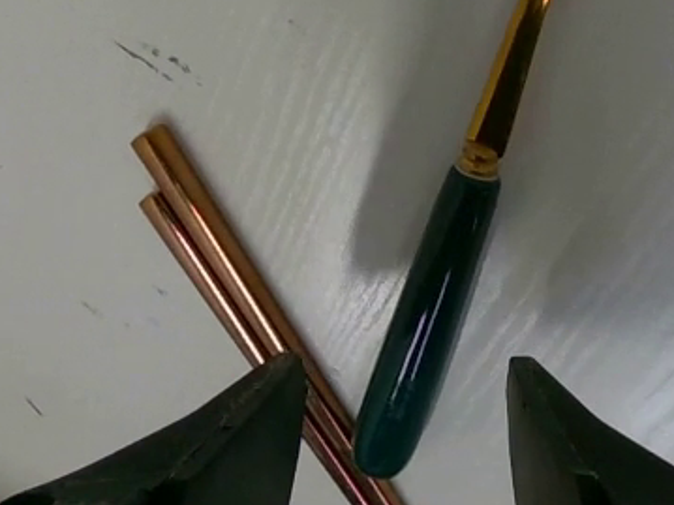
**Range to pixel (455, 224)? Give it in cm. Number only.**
14.3

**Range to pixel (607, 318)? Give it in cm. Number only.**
15.0

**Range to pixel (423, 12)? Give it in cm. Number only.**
13.6

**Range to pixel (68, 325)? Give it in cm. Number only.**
20.3

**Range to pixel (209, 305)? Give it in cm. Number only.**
18.1

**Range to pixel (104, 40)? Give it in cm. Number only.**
16.1

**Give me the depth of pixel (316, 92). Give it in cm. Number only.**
15.0

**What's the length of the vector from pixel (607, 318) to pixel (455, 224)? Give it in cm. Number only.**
4.0

